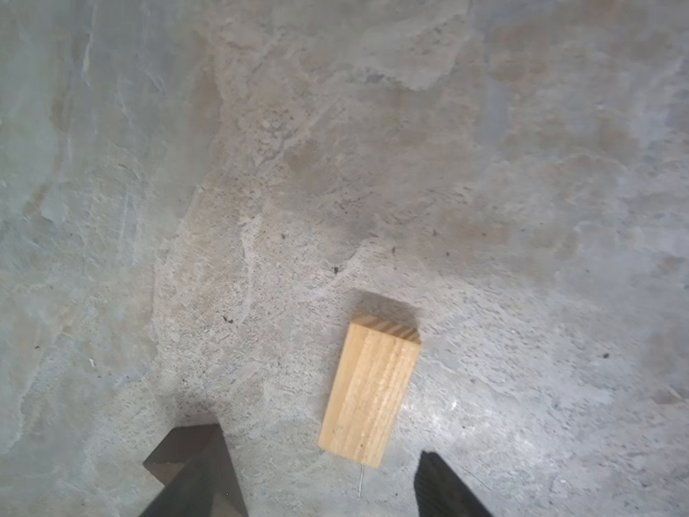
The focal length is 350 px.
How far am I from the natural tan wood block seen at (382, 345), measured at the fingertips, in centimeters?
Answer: Approx. 5.8 centimeters
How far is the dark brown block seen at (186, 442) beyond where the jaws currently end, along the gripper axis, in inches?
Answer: Approx. 2.4 inches
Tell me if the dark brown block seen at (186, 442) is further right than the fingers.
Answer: No
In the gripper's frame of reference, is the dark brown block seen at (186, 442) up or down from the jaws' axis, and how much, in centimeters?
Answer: 6.2 centimeters down
